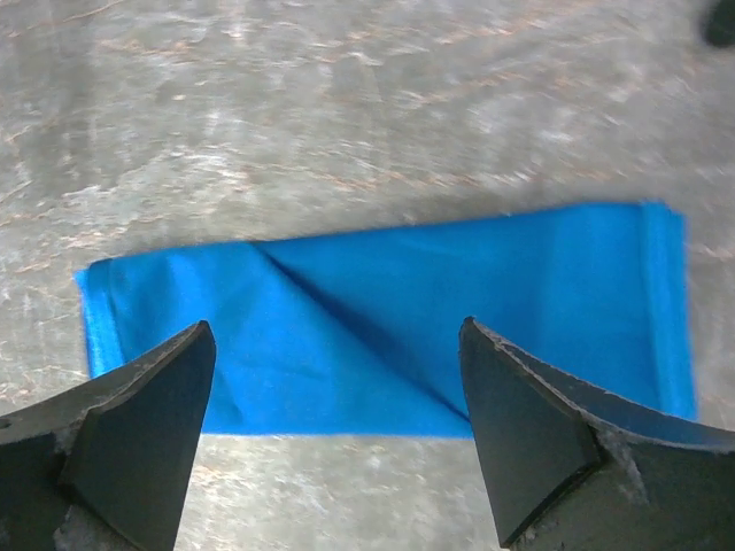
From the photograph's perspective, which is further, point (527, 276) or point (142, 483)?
point (527, 276)

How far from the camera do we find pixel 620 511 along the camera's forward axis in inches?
2.60

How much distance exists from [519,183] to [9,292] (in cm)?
25.5

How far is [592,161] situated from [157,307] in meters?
0.191

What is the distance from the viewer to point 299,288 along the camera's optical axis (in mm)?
209

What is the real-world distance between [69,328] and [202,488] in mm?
105

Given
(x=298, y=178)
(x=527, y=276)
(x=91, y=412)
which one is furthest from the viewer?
(x=298, y=178)

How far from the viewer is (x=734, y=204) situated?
0.656 ft

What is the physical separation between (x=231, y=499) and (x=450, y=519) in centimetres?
10.4

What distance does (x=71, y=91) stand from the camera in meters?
0.234

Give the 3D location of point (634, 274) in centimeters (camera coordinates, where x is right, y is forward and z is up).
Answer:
(10.0, 19.1, 0.0)

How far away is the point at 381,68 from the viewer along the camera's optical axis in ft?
0.702

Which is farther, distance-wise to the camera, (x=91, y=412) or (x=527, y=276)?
(x=527, y=276)

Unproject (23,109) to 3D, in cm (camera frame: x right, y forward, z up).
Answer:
(-17.2, 23.8, 8.3)

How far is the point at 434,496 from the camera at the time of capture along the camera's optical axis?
8.78 inches

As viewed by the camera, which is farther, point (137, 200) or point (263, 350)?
point (137, 200)

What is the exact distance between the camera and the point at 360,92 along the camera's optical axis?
216 millimetres

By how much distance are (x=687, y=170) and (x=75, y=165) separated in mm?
272

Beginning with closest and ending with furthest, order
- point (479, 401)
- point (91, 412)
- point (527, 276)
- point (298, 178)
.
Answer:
point (91, 412) < point (479, 401) < point (527, 276) < point (298, 178)

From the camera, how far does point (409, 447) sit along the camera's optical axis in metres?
0.223

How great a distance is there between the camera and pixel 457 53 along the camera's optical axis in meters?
0.209

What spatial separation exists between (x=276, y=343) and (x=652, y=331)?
14.6 cm

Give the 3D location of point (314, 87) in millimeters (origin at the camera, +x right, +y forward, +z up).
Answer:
(-24, 218, 83)
